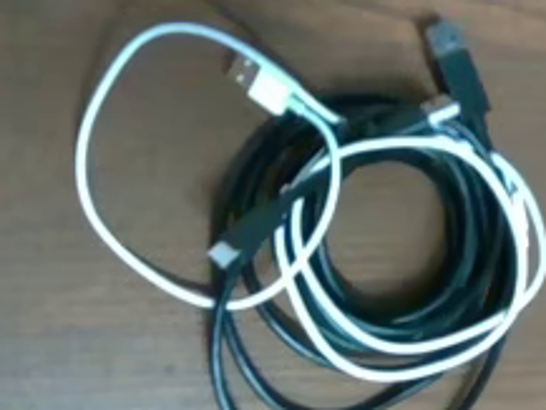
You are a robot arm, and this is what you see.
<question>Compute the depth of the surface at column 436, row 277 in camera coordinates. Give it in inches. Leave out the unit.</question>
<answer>12.8</answer>
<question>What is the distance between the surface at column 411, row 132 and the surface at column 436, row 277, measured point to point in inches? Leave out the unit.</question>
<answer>2.5</answer>
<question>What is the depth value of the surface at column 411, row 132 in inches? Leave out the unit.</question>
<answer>11.7</answer>
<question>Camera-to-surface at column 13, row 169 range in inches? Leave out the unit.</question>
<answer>11.5</answer>
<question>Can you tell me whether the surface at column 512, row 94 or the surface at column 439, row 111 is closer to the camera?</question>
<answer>surface at column 439, row 111</answer>
